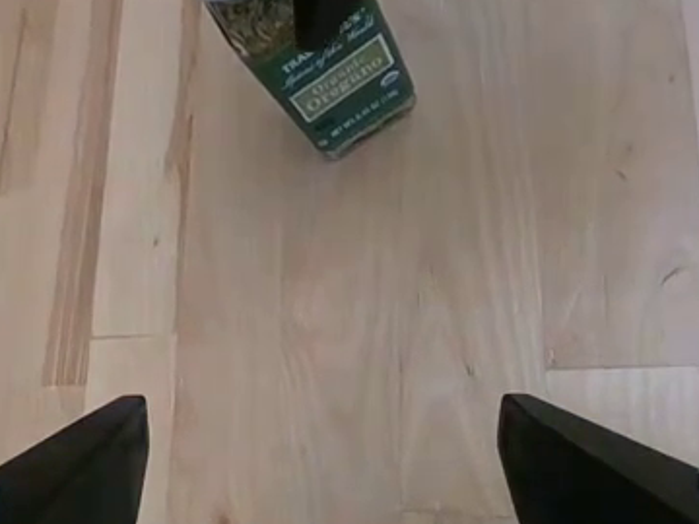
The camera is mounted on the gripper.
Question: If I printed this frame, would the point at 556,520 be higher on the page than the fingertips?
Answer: No.

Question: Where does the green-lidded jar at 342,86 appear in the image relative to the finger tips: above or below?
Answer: Above.

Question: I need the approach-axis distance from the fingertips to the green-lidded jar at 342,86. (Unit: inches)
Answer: 4.7 in.

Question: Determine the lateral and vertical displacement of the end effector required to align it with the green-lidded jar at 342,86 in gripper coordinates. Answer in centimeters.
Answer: 1.5 cm right, 5.3 cm up.

